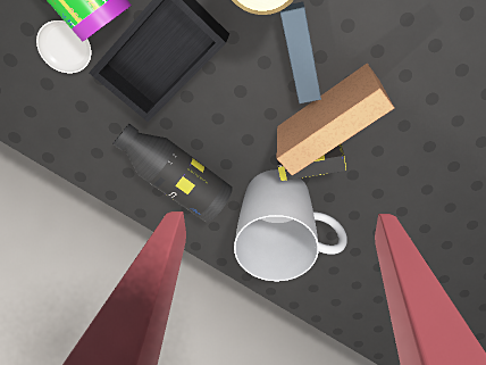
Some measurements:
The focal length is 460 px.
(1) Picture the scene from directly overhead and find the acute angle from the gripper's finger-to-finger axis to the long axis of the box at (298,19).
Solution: 78°
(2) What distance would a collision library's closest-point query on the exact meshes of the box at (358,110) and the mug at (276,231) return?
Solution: 0.036 m
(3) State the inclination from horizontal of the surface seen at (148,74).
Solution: 0°
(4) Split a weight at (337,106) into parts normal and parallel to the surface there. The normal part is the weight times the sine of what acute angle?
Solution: 0°
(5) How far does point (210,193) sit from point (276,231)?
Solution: 0.113 m
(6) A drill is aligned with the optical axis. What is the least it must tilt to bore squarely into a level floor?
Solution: 33°
